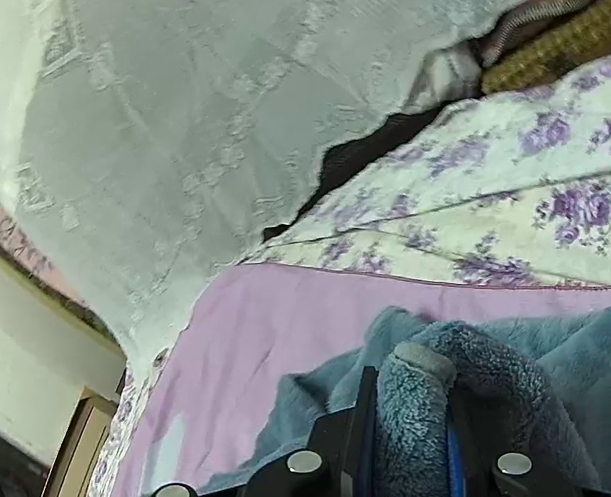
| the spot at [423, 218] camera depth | 14.1 inches. |
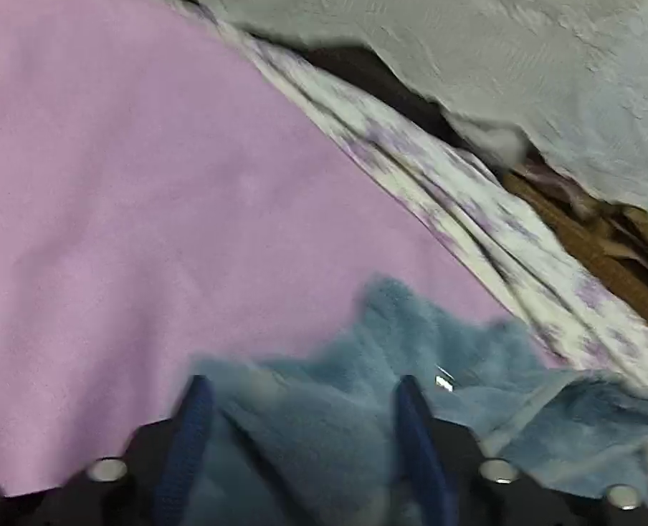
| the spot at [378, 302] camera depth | 9.7 inches. |
